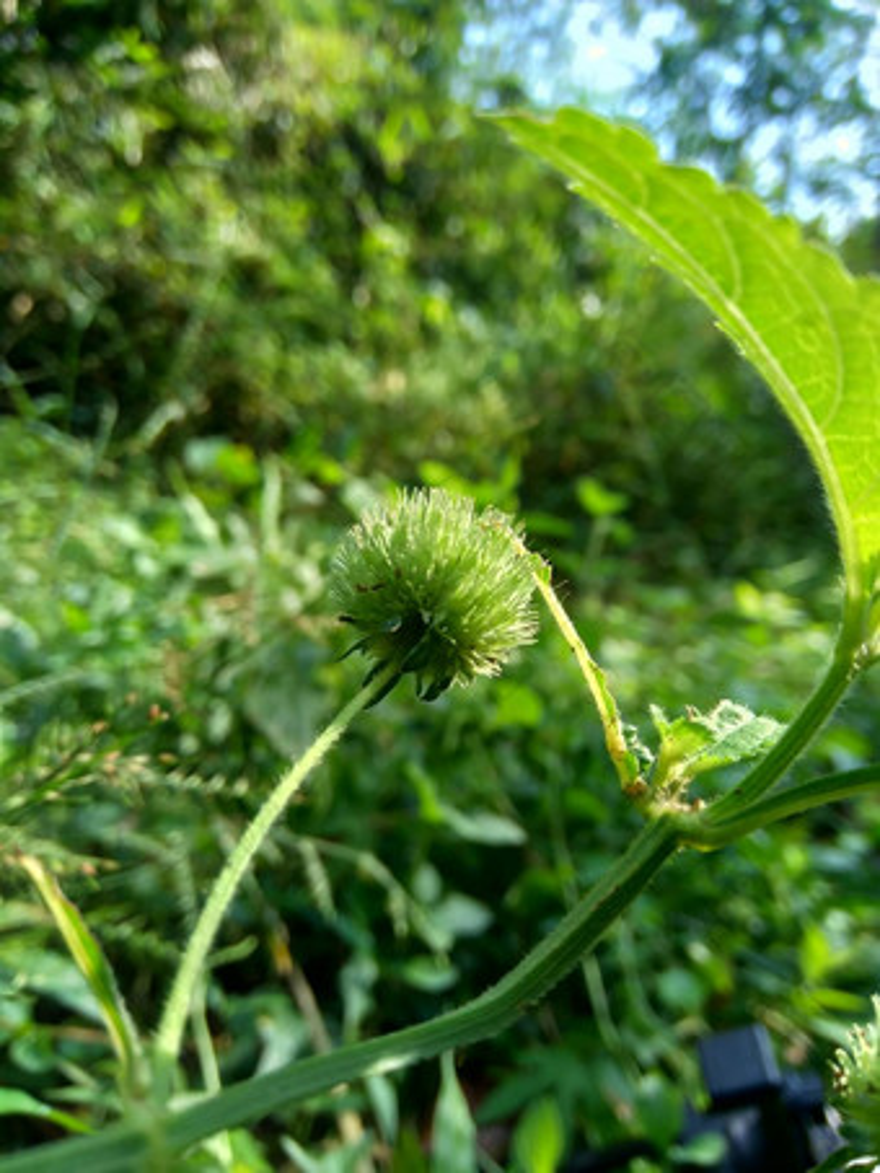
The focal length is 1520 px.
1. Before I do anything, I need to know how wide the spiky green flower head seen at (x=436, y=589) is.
1.5 cm
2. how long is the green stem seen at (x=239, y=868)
2.7 cm
